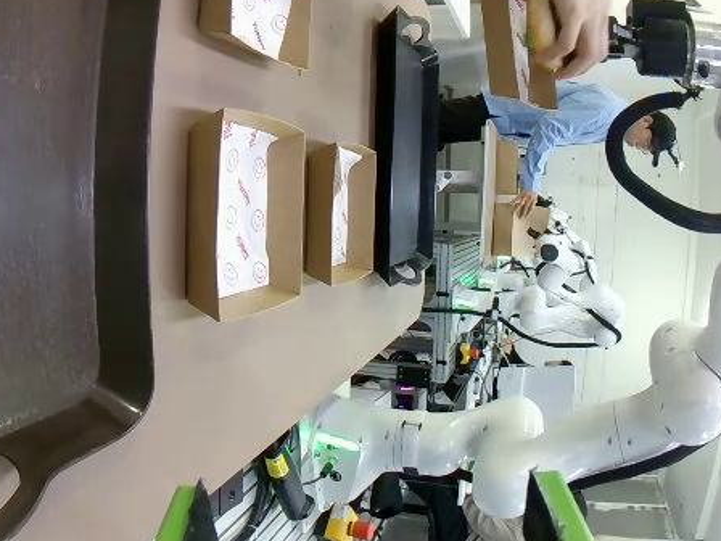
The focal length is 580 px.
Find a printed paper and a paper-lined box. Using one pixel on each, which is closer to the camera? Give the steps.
Printed paper: pixel (242, 261), depth ≈ 45.6 cm
Paper-lined box: pixel (338, 166), depth ≈ 58.9 cm
Depths: 45.6 < 58.9
Closer: printed paper
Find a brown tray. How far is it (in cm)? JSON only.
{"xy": [20, 8], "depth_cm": 22.0}
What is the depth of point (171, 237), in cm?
37.4
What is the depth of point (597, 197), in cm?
431.0
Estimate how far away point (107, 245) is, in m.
0.296
